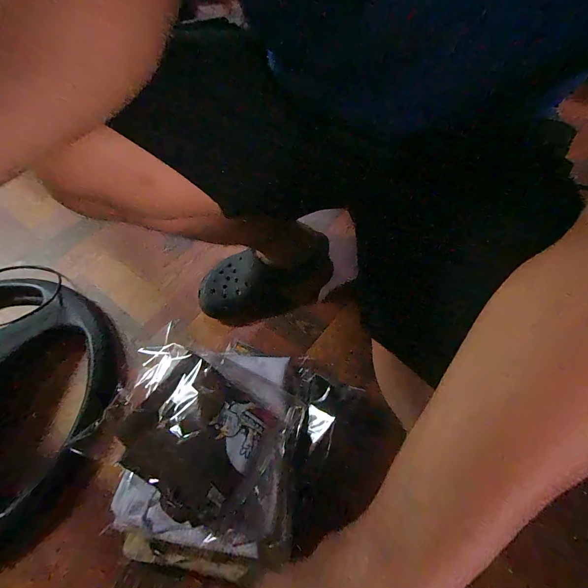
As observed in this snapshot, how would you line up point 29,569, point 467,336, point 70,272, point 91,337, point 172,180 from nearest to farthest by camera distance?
point 467,336 → point 172,180 → point 29,569 → point 91,337 → point 70,272

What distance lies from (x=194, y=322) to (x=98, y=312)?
0.192m

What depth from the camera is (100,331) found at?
2.030 ft

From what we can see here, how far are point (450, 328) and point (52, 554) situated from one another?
61.4 cm

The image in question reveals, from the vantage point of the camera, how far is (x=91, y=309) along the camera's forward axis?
640 mm

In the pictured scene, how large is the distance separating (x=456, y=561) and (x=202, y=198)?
32.3 centimetres

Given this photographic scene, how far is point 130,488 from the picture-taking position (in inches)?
17.04

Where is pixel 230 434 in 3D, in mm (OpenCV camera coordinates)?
(-82, 180, 421)

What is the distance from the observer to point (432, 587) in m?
0.140

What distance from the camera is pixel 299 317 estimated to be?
2.035 feet

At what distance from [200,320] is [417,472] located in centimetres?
51.8

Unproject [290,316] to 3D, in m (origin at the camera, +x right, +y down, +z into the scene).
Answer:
(-0.007, 0.042, 0.624)

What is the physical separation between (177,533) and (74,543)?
0.648 ft

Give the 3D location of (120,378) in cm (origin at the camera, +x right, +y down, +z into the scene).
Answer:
(-30.5, 14.9, 57.8)

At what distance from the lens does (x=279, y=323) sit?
24.35 inches

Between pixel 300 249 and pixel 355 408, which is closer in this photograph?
pixel 355 408

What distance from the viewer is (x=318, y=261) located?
25.65 inches

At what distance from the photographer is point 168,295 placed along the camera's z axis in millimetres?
664

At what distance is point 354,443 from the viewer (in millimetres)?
450

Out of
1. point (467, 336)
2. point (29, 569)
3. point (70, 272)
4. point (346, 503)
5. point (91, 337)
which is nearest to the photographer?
point (467, 336)

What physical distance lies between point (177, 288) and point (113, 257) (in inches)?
6.70

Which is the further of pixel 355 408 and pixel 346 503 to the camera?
pixel 355 408

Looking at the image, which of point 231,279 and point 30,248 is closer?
point 231,279
